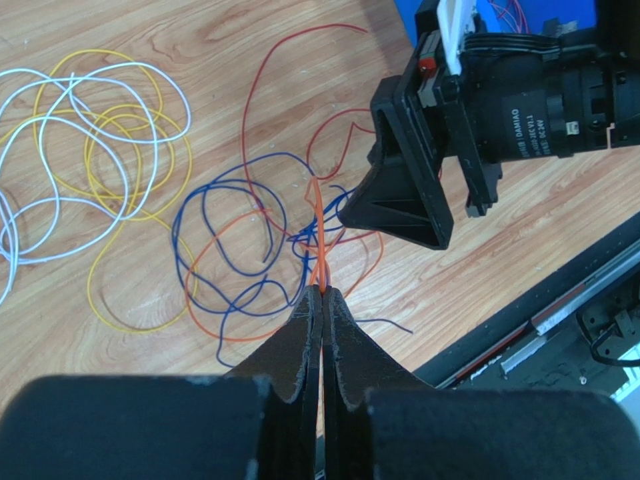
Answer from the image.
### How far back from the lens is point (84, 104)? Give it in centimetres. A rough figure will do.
35 cm.

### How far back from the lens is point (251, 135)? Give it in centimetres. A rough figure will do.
38 cm.

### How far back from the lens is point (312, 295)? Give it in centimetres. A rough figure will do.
14 cm.

